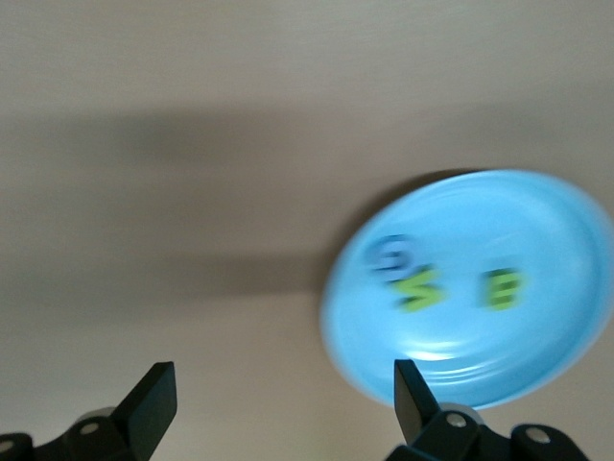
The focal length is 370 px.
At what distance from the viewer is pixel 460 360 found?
0.299m

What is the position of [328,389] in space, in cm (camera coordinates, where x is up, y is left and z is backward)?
(-13.3, -1.6, -31.3)

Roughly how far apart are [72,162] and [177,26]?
0.349 ft

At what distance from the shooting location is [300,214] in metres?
0.250

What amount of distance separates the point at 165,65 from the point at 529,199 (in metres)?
0.241

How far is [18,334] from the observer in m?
0.281

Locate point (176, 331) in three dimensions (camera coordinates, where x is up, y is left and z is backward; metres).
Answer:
(-0.077, 0.102, -0.284)

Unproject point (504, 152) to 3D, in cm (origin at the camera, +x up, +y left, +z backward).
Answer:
(5.1, -12.6, -23.8)

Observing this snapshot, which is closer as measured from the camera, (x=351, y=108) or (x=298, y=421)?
(x=351, y=108)

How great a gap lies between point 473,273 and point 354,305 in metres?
0.090

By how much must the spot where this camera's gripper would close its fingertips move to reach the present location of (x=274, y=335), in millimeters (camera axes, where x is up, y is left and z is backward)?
(-21, 16, -125)

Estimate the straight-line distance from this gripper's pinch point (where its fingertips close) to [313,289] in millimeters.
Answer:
111

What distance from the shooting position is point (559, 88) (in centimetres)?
22.4

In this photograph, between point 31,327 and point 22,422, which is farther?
point 22,422

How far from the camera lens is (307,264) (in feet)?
0.869

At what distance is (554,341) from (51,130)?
379 mm

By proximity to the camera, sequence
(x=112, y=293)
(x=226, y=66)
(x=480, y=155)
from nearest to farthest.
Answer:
(x=226, y=66), (x=480, y=155), (x=112, y=293)

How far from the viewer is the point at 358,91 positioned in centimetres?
22.0

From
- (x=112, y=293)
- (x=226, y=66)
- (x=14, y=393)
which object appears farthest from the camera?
(x=14, y=393)

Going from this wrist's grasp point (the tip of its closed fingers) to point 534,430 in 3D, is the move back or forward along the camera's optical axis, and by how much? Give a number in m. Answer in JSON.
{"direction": "back", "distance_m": 0.068}

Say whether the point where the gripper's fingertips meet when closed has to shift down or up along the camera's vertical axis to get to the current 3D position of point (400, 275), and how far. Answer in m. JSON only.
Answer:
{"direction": "up", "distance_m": 0.030}

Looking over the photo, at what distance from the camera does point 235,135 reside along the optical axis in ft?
0.747

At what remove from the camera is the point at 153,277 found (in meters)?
0.264

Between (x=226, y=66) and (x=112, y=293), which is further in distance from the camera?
(x=112, y=293)

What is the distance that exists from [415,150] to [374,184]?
3.4 cm

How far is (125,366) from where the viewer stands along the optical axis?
29.6 centimetres

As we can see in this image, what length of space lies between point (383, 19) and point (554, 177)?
0.152 meters
